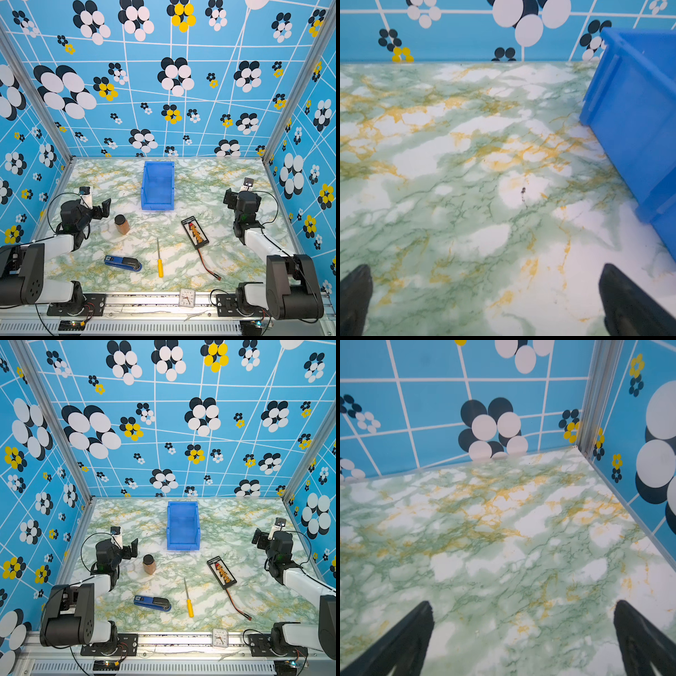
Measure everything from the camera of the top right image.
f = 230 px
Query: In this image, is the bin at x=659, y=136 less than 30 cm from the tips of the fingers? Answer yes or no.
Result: Yes
